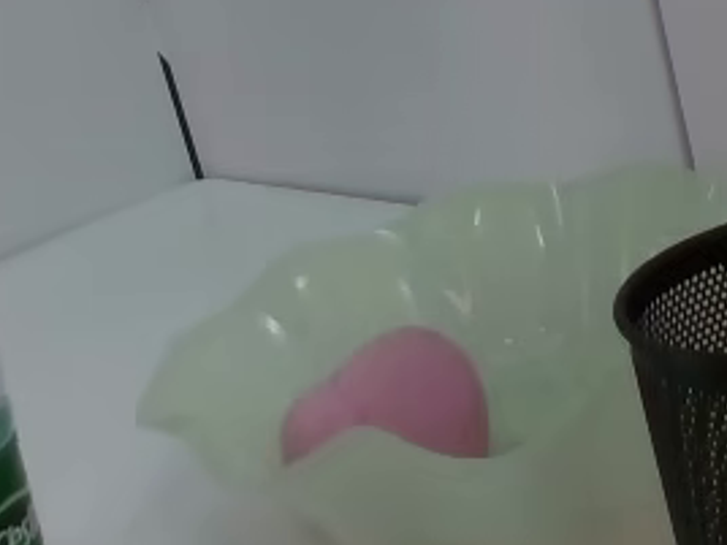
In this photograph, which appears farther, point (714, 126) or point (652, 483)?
point (714, 126)

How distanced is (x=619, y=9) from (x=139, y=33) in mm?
408

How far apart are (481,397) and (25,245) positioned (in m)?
0.508

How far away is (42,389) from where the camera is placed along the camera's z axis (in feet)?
2.379

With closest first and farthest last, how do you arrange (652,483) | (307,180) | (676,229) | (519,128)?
(652,483) < (676,229) < (519,128) < (307,180)

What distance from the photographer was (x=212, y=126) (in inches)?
38.62

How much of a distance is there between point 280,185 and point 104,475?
1.157ft

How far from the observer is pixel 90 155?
0.984 metres

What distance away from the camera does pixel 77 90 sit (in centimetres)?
97.3

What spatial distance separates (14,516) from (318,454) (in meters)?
0.079

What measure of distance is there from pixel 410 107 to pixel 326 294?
233mm

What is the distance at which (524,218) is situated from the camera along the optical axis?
0.611 m

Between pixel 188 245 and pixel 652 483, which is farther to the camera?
pixel 188 245

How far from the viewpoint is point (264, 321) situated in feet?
1.927

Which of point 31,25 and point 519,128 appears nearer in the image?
point 519,128

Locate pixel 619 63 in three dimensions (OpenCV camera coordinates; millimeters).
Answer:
(107, -87, 676)

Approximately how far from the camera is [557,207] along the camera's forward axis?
60.8 cm

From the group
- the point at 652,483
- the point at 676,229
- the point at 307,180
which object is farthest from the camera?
the point at 307,180

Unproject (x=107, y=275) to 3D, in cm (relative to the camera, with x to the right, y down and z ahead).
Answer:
(-13.4, 0.1, 86.5)

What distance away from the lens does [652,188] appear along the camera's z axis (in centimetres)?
58.5

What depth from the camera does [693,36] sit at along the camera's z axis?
0.635 m

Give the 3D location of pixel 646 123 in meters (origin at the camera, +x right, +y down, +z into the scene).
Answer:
(0.118, -0.062, 0.677)

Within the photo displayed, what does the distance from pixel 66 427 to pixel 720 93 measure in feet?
0.962
